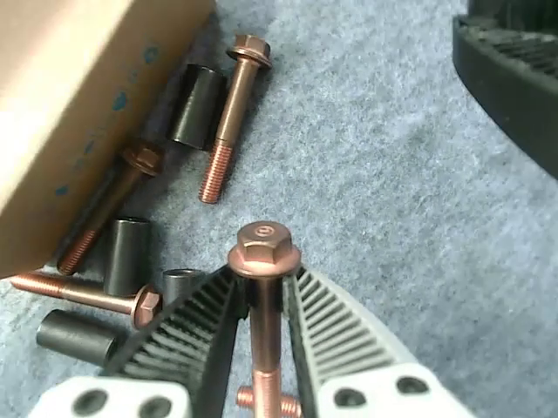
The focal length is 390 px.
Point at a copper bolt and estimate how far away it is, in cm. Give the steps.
Position in the image: (250, 51)
Opposite edges: (225, 175), (253, 36)
Apparent size = √((253 - 225)² + (175 - 36)²) = 142 px
Real size ≈ 6.1 cm
Distance from the camera = focal length × real size / apparent size = 390 × 6.1 / 142 = 16.8 cm
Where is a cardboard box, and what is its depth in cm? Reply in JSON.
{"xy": [85, 67], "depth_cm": 13.3}
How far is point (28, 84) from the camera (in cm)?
19.0
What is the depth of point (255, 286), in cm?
11.9
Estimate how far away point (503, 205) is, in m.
0.17
